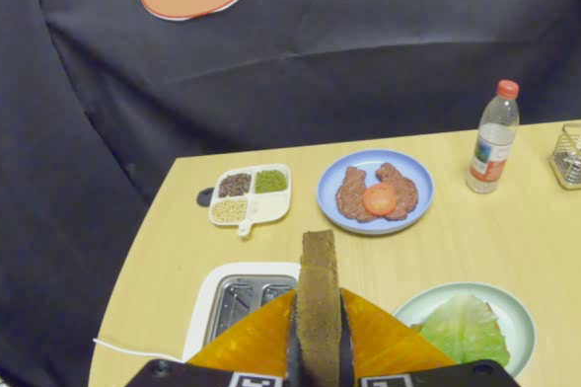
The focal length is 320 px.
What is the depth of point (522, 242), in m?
0.427
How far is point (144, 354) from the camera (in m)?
0.299
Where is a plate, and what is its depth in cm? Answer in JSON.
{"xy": [368, 158], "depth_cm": 62.7}
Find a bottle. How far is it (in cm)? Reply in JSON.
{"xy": [499, 120], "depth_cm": 43.7}
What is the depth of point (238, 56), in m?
0.680
